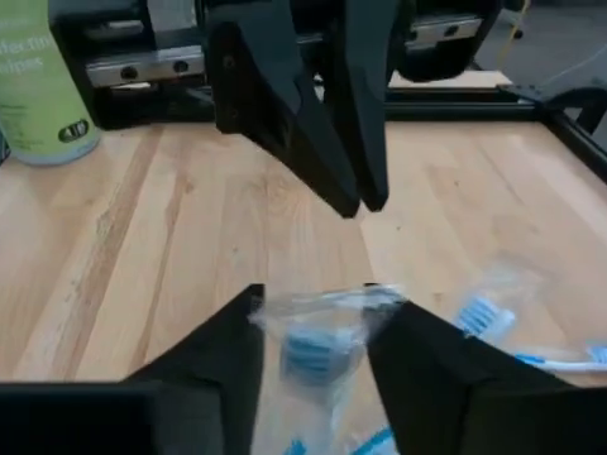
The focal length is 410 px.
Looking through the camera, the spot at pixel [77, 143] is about 18.3 in away.
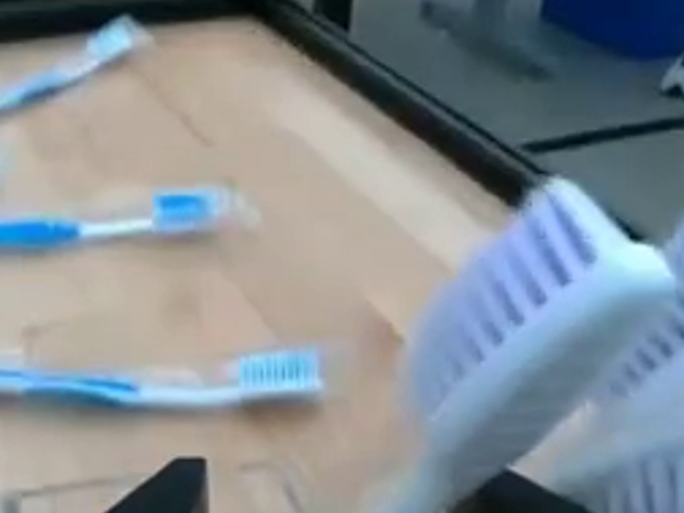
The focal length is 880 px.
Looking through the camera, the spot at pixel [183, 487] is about 3.5 in away.
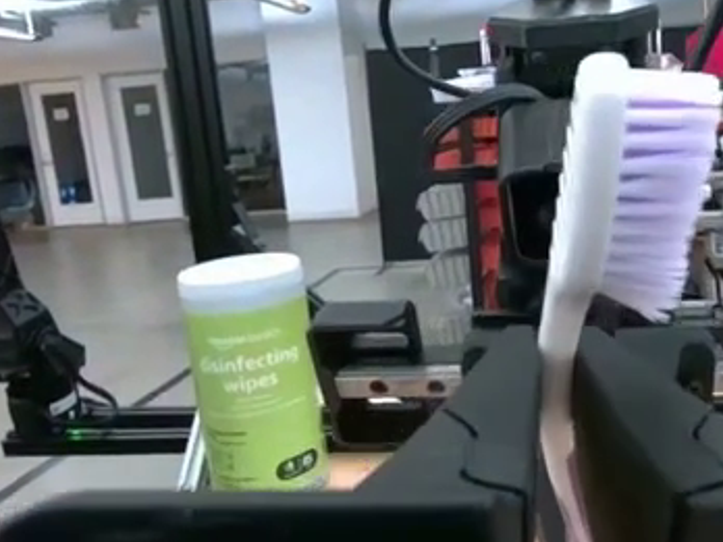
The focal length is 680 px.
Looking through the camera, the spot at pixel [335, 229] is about 221.5 in away.
